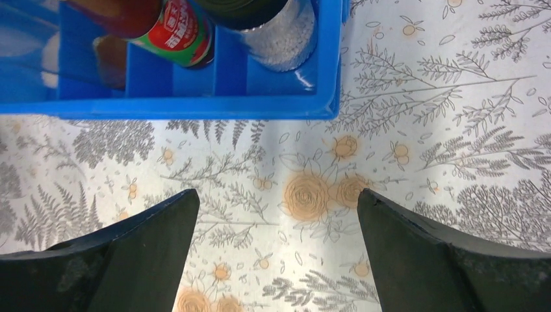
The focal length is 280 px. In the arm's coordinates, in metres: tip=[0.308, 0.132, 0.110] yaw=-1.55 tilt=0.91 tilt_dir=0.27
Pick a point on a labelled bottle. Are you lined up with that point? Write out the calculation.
Labelled bottle: pixel (179, 29)
Spot straight below the gripper: (314, 178)
Error right in the picture ~ -0.090 m
Error up in the picture ~ 0.116 m
Picture right, in the arm's axes = (cos(yaw), sin(yaw)) = (cos(-1.55), sin(-1.55)) = (0.021, -1.000)
Picture up, in the arm's axes = (-sin(yaw), cos(yaw)) = (1.000, 0.021)
Move = error right * picture right + error up * picture up = -0.090 * (0.021, -1.000) + 0.116 * (1.000, 0.021) = (0.114, 0.092) m
Goal = tip + move = (0.308, 0.132) + (0.114, 0.092) = (0.422, 0.224) m
Distance to move = sqrt(0.114**2 + 0.092**2) = 0.146 m
Lined up (within 0.02 m)? 0.146 >= 0.02, so no
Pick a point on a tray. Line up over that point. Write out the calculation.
Tray: pixel (195, 108)
Spot straight below the gripper: (314, 178)
Error right in the picture ~ -0.064 m
Error up in the picture ~ 0.052 m
Picture right, in the arm's axes = (cos(yaw), sin(yaw)) = (cos(-1.55), sin(-1.55)) = (0.021, -1.000)
Picture up, in the arm's axes = (-sin(yaw), cos(yaw)) = (1.000, 0.021)
Move = error right * picture right + error up * picture up = -0.064 * (0.021, -1.000) + 0.052 * (1.000, 0.021) = (0.051, 0.065) m
Goal = tip + move = (0.308, 0.132) + (0.051, 0.065) = (0.359, 0.197) m
Distance to move = sqrt(0.051**2 + 0.065**2) = 0.083 m
Already lined up (within 0.02 m)? 0.083 >= 0.02, so no
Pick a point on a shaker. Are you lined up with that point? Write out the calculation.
Shaker: pixel (279, 39)
Spot straight below the gripper: (314, 178)
Error right in the picture ~ -0.011 m
Error up in the picture ~ 0.099 m
Picture right, in the arm's axes = (cos(yaw), sin(yaw)) = (cos(-1.55), sin(-1.55)) = (0.021, -1.000)
Picture up, in the arm's axes = (-sin(yaw), cos(yaw)) = (1.000, 0.021)
Move = error right * picture right + error up * picture up = -0.011 * (0.021, -1.000) + 0.099 * (1.000, 0.021) = (0.099, 0.013) m
Goal = tip + move = (0.308, 0.132) + (0.099, 0.013) = (0.407, 0.145) m
Distance to move = sqrt(0.099**2 + 0.013**2) = 0.100 m
Lined up (within 0.02 m)? 0.100 >= 0.02, so no
